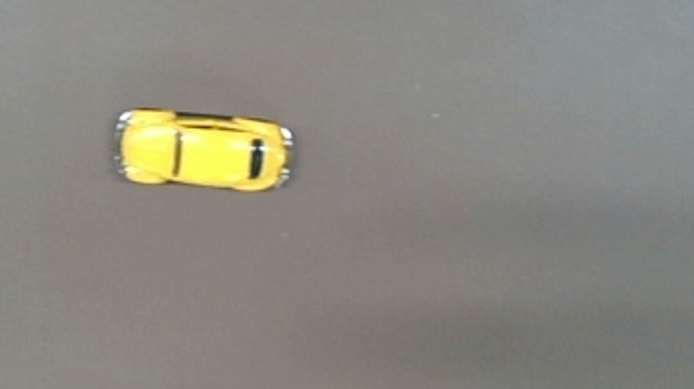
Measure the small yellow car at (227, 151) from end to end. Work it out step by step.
Actual size ≈ 11.4 cm
Edges: (115, 143), (292, 156)
Size in the image = √((292 − 115)² + (156 − 143)²) = 177 px
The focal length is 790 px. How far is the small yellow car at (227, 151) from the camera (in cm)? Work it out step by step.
Distance = focal length × actual size ÷ size in the image = 790 × 11.4 ÷ 177 = 50.9 cm
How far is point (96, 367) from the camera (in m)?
0.56
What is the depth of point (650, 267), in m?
0.55
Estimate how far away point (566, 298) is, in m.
0.55
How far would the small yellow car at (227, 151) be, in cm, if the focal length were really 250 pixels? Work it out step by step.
Distance = focal length × actual size ÷ size in the image = 250 × 11.4 ÷ 177 = 16.1 cm
